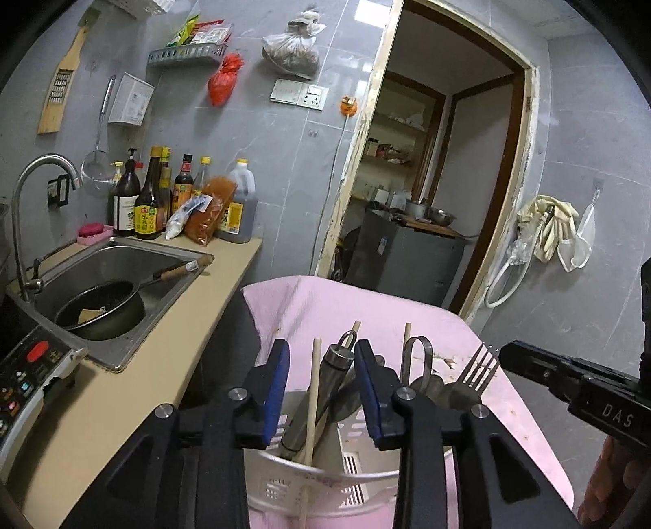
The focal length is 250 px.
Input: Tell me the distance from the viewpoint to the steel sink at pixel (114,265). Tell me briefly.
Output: Depth: 503 millimeters.
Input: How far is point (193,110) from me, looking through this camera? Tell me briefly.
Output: About 607 millimeters from the camera.
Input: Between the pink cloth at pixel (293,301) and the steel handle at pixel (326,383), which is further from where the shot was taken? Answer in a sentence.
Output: The pink cloth is deeper.
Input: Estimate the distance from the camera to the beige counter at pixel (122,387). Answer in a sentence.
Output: I'd estimate 207 millimeters.
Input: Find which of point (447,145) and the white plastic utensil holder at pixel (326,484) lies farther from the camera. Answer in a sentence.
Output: Point (447,145) lies farther out.
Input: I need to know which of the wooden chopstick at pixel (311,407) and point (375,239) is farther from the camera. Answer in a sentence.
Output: I think point (375,239).
